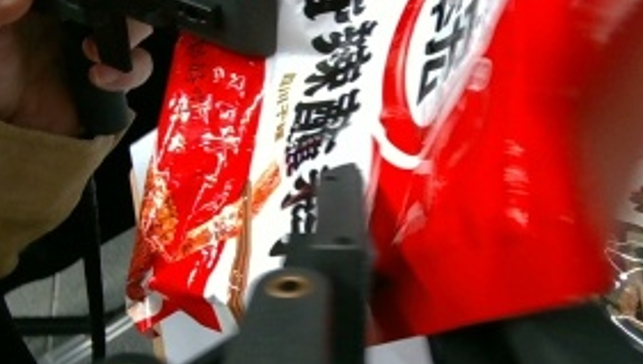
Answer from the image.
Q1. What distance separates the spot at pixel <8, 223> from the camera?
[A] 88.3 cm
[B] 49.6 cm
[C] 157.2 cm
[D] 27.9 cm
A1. D

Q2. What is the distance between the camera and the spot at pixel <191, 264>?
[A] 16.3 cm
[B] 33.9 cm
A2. A

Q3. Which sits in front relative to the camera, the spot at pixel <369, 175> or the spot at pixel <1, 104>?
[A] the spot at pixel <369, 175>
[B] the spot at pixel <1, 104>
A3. A

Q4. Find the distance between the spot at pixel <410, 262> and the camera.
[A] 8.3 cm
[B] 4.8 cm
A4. A

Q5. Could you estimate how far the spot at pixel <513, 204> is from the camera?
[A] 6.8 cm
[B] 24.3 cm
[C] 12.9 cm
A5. A

